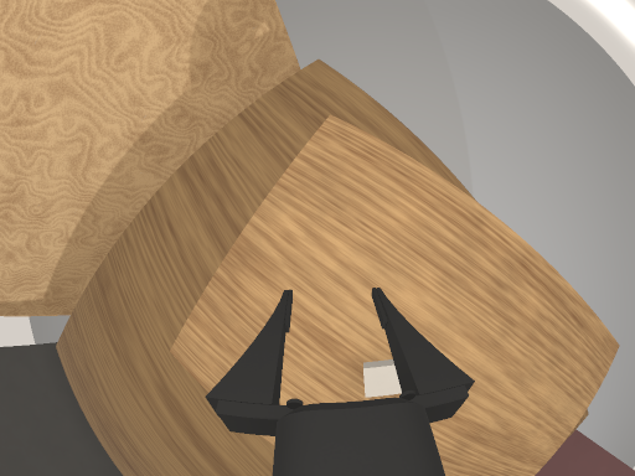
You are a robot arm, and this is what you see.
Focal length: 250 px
Q1. How far from the camera would you say the block seen at (381, 378) is? Tell me briefly.
A1. Approximately 8.9 inches.

Q2. Check if the surface at (248, 282) is closer to camera than the surface at (421, 108).
A2. Yes

Q3. How far from the camera would you say the surface at (483, 151) is? Tell me briefly.
A3. 43.9 inches, roughly.

Q4. Work out how far the surface at (48, 212) is from the camera's viewpoint. Tell me briefly.
A4. Close to 10.6 inches.

